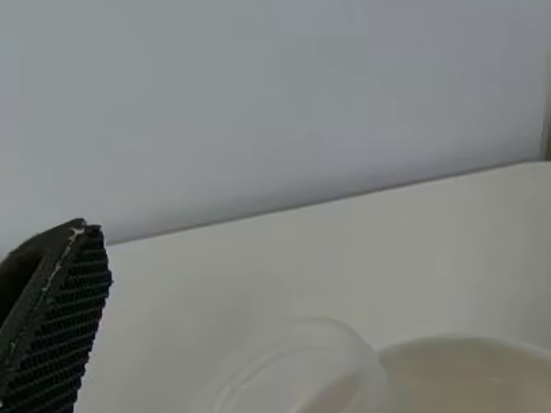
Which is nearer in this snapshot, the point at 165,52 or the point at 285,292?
the point at 165,52

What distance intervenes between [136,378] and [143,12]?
115mm

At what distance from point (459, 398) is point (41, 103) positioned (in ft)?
0.59

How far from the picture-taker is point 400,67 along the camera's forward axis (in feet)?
1.01

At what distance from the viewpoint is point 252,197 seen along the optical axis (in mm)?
338

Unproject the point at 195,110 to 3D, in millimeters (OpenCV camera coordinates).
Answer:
(-26, -32, 306)

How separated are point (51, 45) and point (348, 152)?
0.11m

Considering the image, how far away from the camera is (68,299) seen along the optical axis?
0.11 m

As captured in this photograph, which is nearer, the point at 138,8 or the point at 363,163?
the point at 138,8

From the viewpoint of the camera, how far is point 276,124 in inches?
12.43

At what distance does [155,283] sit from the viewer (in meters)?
0.32

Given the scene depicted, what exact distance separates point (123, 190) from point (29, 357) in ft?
0.74

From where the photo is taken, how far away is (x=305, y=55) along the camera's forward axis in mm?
298

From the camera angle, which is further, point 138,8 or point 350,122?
point 350,122

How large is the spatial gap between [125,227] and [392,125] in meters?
0.10

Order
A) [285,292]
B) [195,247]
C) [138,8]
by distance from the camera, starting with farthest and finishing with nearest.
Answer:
1. [195,247]
2. [285,292]
3. [138,8]

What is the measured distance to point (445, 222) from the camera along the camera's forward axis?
1.058 ft

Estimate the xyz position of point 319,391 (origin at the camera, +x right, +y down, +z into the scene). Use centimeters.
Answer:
(0.9, 3.6, 17.1)

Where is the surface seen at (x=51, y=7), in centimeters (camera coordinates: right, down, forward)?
(-6.4, -5.7, 27.2)

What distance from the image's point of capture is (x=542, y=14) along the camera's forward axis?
303 mm

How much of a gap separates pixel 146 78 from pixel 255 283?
78mm

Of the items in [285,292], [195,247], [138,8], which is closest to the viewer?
[138,8]

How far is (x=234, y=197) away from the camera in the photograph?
0.34 metres
